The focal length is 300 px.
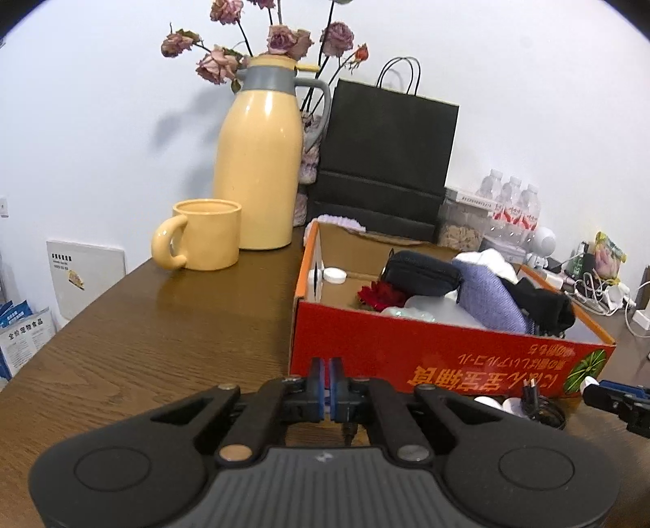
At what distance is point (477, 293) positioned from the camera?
0.852ft

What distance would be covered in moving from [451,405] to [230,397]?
6.9cm

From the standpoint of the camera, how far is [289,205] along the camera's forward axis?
47.1 cm

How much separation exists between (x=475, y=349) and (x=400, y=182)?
1.495 feet

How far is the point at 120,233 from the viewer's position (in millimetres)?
742

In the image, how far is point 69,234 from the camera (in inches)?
29.15

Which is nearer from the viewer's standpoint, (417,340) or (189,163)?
(417,340)

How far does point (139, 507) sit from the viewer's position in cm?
3.6

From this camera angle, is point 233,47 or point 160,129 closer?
point 233,47

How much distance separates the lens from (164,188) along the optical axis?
687 mm

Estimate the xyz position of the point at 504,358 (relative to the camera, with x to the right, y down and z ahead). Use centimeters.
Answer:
(13.7, 5.0, 19.9)

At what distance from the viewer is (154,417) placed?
6.9 cm

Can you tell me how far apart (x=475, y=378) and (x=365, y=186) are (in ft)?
1.512

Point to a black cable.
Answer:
(348, 431)

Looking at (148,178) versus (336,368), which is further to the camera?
(148,178)

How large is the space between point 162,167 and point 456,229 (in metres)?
0.738

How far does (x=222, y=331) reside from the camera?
263 millimetres

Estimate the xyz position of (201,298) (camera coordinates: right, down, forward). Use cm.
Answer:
(-13.4, 0.6, 30.8)
